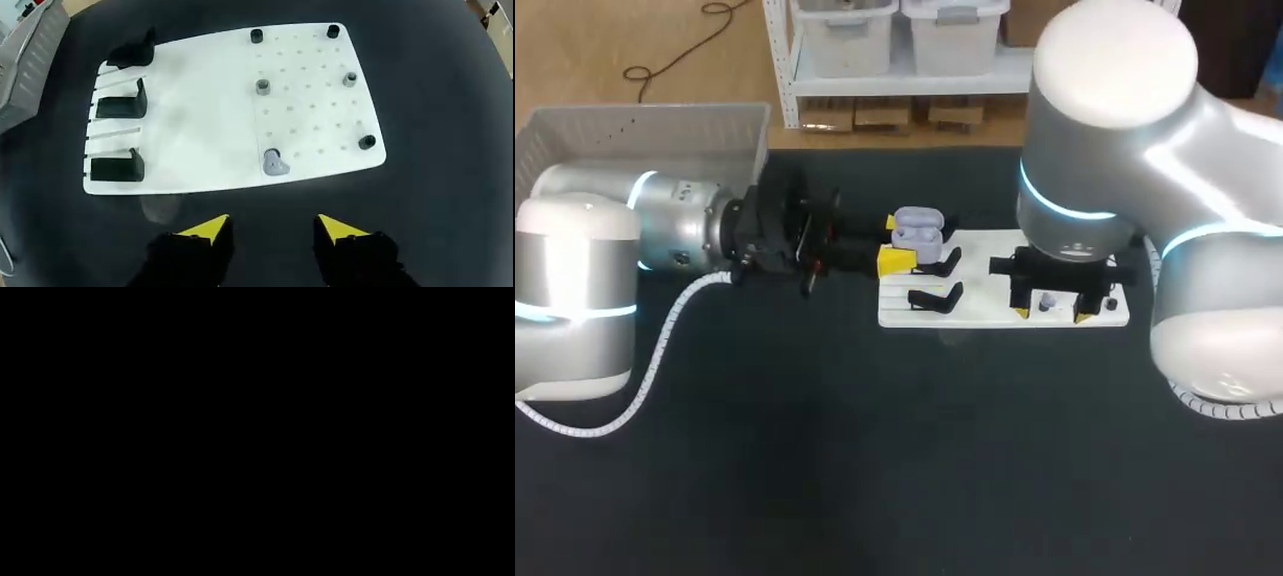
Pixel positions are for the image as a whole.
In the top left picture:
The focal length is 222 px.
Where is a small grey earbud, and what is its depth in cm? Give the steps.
Position in the image: (276, 163)
Edge pixels: (276, 150), (276, 176)
Span in pixels = 176 − 150 = 26 px
Actual span ≈ 1.8 cm
Depth = focal length × actual span / span in pixels = 222 × 1.8 / 26 = 15.4 cm
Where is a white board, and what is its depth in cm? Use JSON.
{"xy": [202, 115], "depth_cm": 18.3}
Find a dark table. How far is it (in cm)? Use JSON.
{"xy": [432, 210], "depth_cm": 17.3}
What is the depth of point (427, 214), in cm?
17.2
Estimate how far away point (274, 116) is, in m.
0.19
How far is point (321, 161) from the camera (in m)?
0.18
